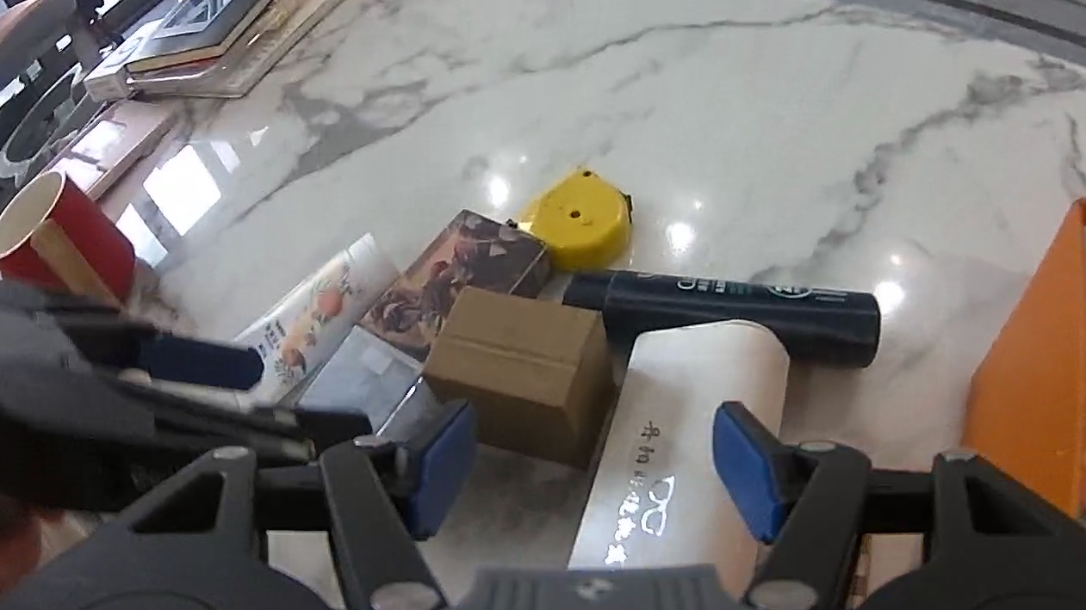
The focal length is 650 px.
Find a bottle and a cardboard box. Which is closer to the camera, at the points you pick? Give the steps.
Bottle: pixel (819, 324), depth ~ 24.6 cm
Cardboard box: pixel (531, 363), depth ~ 22.2 cm
Comparison: 22.2 < 24.6
Closer to the camera: cardboard box
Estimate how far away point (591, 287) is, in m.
0.269
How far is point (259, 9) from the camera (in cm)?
51.3
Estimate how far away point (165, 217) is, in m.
0.401
